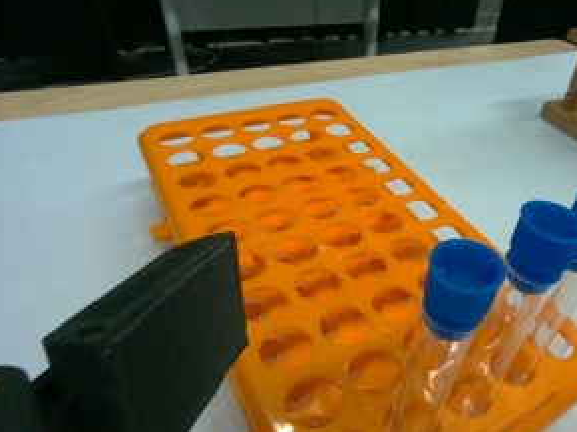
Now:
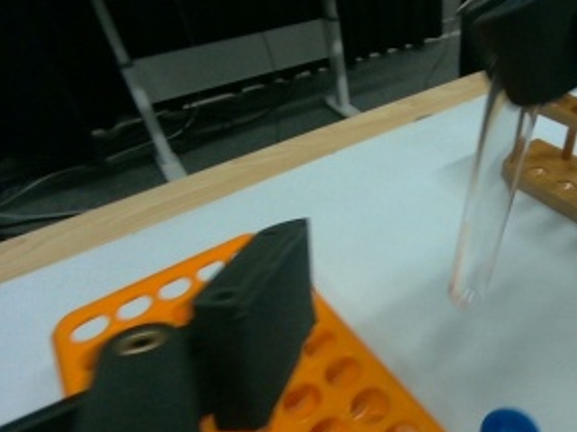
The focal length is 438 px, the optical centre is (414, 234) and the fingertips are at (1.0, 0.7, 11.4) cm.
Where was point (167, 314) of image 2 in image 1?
[252, 140]
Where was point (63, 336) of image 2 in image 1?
[150, 139]
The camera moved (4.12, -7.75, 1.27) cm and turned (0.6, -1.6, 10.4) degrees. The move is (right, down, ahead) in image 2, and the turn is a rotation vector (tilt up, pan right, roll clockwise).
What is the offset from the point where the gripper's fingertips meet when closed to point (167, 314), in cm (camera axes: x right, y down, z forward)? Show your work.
In image 1: (252, 140)
Lens distortion: small
Without the rotation = (252, 140) rotated by (-0.6, 1.6, -10.4) degrees = (252, 175)
Disparity in y = 175 - 314 = -139 px
Pixels from centre = 175 - 234 = -59 px
Depth = (focal length * move down - pixels from centre * move ahead) / disparity = (438 * (-7.75) - (-59) * 1.27) / (-139) = (-3394.5 - (-74.93)) / (-139) = -3319.57 / (-139) = 23.9 cm
Right of the camera = (x - centre x) * depth / focal length = (167 - 414) * 23.9 / 438 = -13.5 cm
Down from the camera = (y - centre y) * depth / focal length = (314 - 234) * 23.9 / 438 = 4.4 cm
From the fingertips = (right, down, depth) - fingertips = (-13.5, 4.4, 23.9) - (1.0, 0.7, 11.4) = (-14.5, 3.7, 12.5) cm
If I closed now, would that point be between the fingertips? no
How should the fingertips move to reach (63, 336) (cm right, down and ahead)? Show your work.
In image 1: (150, 139)
Lens distortion: small
Without the rotation = (150, 139) rotated by (-0.6, 1.6, -10.4) degrees = (155, 192)
Disparity in y = 192 - 336 = -144 px
Pixels from centre = 192 - 234 = -42 px
Depth = (focal length * move down - pixels from centre * move ahead) / disparity = (438 * (-7.75) - (-42) * 1.27) / (-144) = (-3394.5 - (-53.34)) / (-144) = -3341.16 / (-144) = 23.2 cm
Right of the camera: about -18.8 cm
Down from the camera: about 5.5 cm
From the fingertips = (right, down, depth) - fingertips = (-18.8, 5.5, 23.2) - (1.0, 0.7, 11.4) = (-19.8, 4.8, 11.8) cm
If I closed now, would that point be between the fingertips? no
